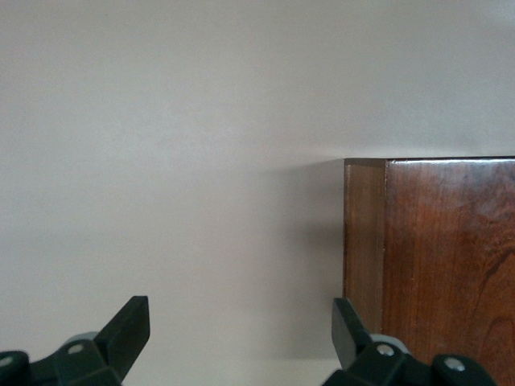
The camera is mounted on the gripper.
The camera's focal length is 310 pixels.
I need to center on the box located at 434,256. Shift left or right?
The answer is right.

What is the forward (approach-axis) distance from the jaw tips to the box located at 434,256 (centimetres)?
About 22.5 centimetres.

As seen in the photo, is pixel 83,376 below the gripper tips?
Yes.

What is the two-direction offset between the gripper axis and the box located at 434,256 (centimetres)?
It's 23.1 centimetres to the right and 3.4 centimetres down in the gripper's frame.

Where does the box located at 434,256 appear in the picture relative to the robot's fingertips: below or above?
The box located at 434,256 appears above the robot's fingertips in the picture.

